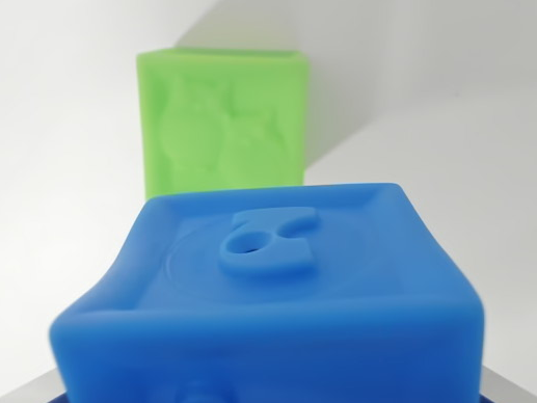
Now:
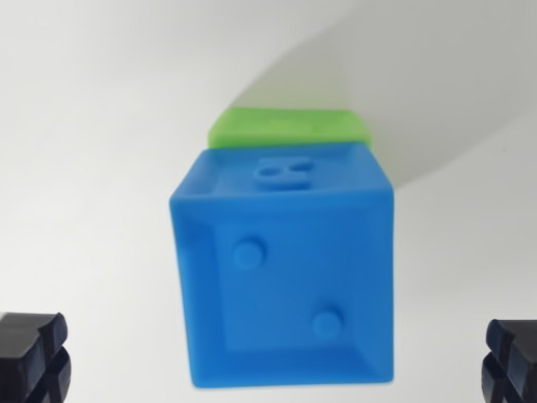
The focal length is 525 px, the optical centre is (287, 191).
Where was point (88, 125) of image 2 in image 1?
[28, 66]
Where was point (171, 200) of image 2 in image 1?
moved
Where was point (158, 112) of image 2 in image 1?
[100, 53]
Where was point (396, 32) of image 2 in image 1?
out of view
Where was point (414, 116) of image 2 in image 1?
[366, 59]
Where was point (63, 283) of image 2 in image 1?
[7, 235]
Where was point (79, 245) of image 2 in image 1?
[22, 195]
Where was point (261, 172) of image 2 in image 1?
moved
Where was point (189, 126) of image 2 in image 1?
[133, 68]
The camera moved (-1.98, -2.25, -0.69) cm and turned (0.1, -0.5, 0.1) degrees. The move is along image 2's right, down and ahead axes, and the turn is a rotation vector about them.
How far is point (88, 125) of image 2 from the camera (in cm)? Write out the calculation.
In image 1: (28, 66)
Lens distortion: small
Corrected for the turn = (28, 66) rotated by (-0.1, 0.5, -0.1) degrees = (34, 68)
Parallax in y = 68 − 125 = -57 px
Pixels from centre = 68 − 191 = -123 px
Depth = (focal length × move down − pixels from centre × move ahead) / parallax = (525 × (-2.25) − (-123) × (-0.69)) / (-57) = (-1181.25 − 84.87) / (-57) = -1266.12 / (-57) = 22.2 cm
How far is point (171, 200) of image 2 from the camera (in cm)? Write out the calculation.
In image 1: it moved, so can't triangulate
Depth ≈ 12.5 cm
